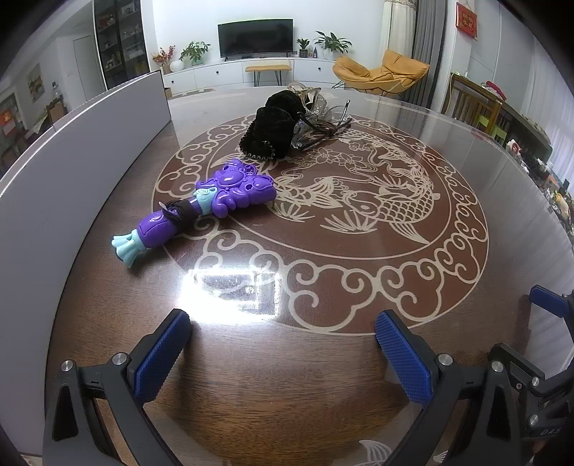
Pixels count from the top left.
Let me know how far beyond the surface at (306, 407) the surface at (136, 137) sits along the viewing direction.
0.135 m
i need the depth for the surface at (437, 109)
1.535 m
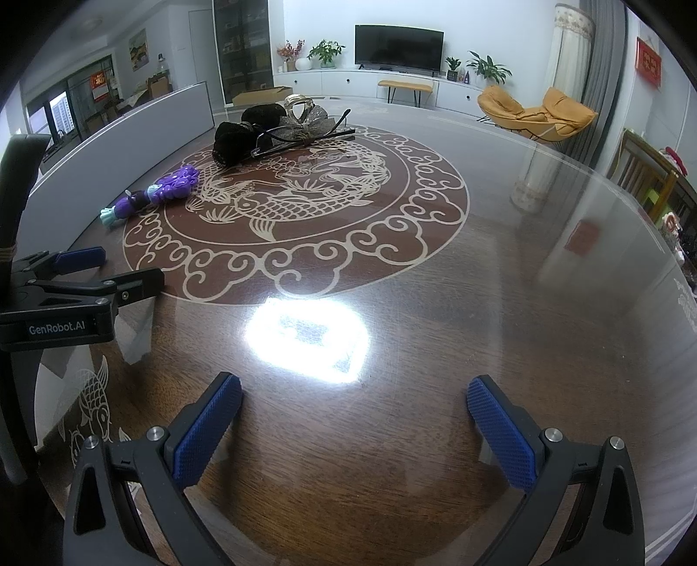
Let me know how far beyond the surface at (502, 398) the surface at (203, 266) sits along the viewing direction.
0.073 m
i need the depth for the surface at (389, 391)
0.110 m
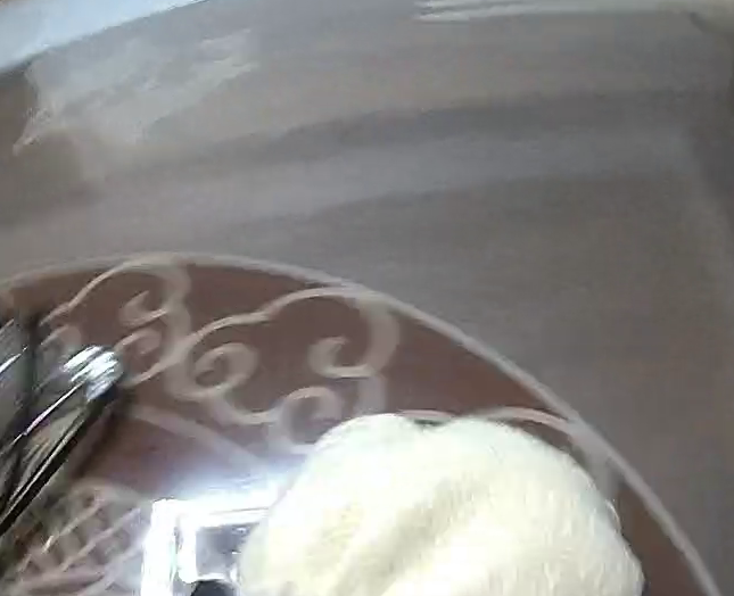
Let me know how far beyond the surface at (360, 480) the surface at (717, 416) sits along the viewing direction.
0.035 m
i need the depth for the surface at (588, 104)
0.217 m
